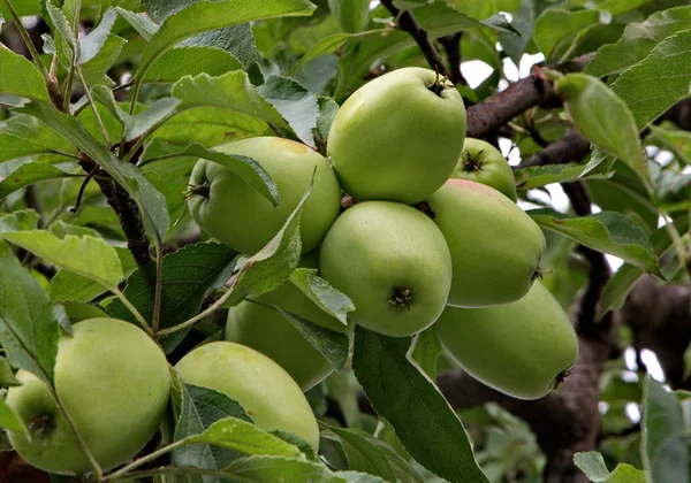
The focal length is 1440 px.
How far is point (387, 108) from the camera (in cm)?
67.5
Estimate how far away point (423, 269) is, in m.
0.652
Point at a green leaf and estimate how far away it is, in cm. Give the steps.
Location: (109, 165)
Endpoints: (31, 102), (169, 222)
Apparent size = sqrt((169 - 31)^2 + (222 - 102)^2) = 183 px
Actual size: about 8.3 cm
Depth = focal length * actual size / apparent size = 1440 * 8.3 / 183 = 65.3 cm
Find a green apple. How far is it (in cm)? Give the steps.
Location: (93, 398)
Endpoints: (24, 459), (154, 343)
Apparent size = sqrt((154 - 24)^2 + (459 - 343)^2) = 174 px
Actual size: about 7.3 cm
Depth = focal length * actual size / apparent size = 1440 * 7.3 / 174 = 60.4 cm
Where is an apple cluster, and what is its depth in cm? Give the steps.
Location: (396, 239)
Endpoints: (220, 150), (576, 339)
Apparent size = sqrt((576 - 220)^2 + (339 - 150)^2) = 403 px
Actual size: about 19.3 cm
Depth = focal length * actual size / apparent size = 1440 * 19.3 / 403 = 69.0 cm
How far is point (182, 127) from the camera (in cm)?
76.0
